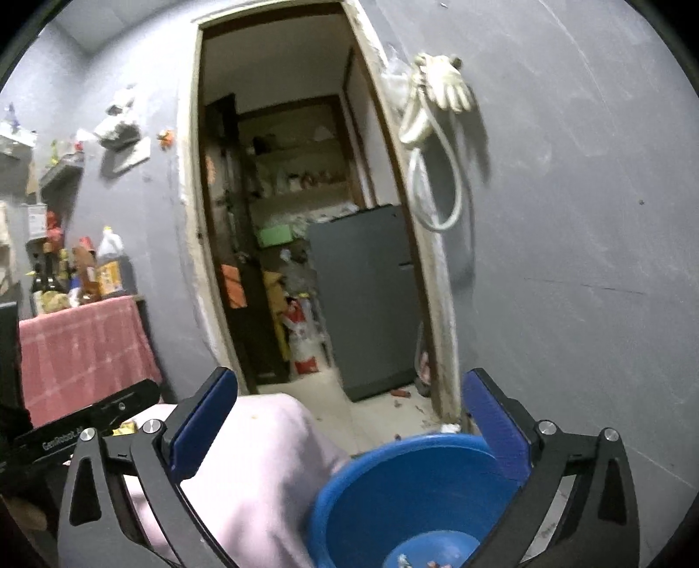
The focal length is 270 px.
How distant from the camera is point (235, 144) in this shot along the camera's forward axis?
4.814 feet

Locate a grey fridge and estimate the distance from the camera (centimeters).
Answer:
(367, 297), 117.3 centimeters

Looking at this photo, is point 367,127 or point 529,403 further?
point 367,127

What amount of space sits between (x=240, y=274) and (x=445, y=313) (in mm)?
1207

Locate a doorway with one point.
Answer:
(305, 244)

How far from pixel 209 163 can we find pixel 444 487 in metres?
1.92

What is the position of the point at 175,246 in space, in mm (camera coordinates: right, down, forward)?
(-533, -138, 707)

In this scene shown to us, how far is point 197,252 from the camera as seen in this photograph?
0.72 m

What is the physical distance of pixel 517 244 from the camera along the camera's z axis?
55.7 centimetres

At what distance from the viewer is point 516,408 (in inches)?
2.85

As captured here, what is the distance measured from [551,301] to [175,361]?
1.07 m

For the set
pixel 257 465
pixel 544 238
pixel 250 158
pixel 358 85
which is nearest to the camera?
pixel 257 465

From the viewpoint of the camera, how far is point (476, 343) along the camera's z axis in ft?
2.76

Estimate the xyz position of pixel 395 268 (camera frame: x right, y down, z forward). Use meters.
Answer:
(0.219, -0.101, 1.188)

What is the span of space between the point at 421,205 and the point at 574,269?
1.622ft

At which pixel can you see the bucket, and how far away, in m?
(393, 498), 0.335 m

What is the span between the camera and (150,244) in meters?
0.69

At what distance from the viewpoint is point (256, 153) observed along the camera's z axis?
1.89 m

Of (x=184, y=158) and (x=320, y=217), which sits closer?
(x=184, y=158)

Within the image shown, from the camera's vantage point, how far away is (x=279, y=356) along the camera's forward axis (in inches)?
63.89

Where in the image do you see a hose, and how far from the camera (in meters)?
(456,170), 0.654 meters
